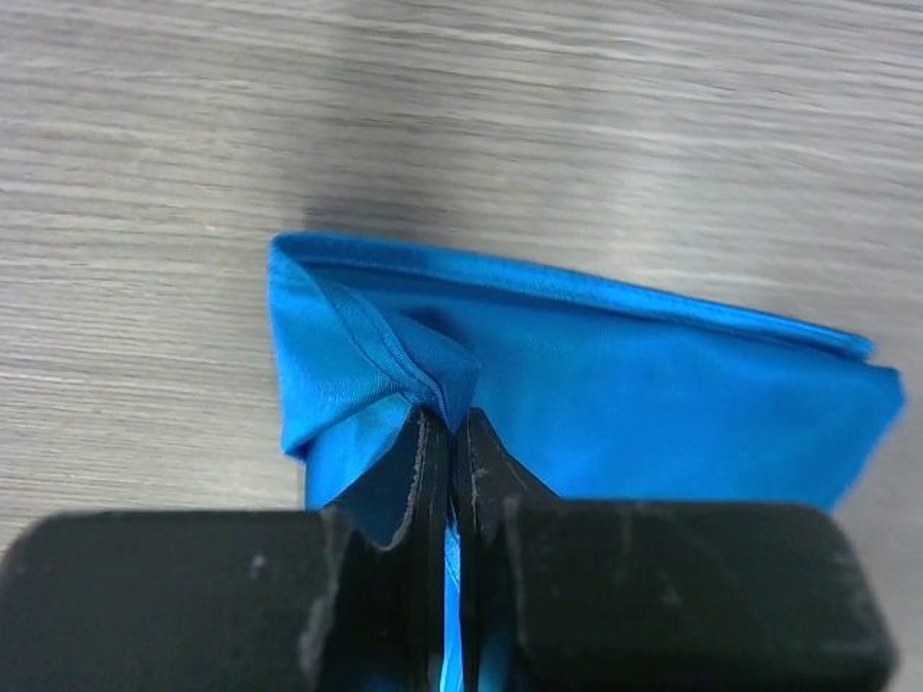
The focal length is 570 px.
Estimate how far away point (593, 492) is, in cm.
18.8
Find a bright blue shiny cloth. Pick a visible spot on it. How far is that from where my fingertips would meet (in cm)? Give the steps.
Where the fingertips would meet: pixel (450, 418), depth ≈ 14.9 cm
Bright blue shiny cloth: pixel (623, 389), depth ≈ 16.9 cm
Forward = object depth − fingertip depth = 16.9 − 14.9 = 2.0 cm
Right of the fingertips ≈ 5.1 cm
Down from the fingertips ≈ -0.6 cm
Straight-line distance = √(forward² + right² + down²) = √(2.0² + 5.1² + (-0.6)²) = 5.5 cm
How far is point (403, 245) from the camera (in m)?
0.150
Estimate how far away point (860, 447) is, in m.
0.186
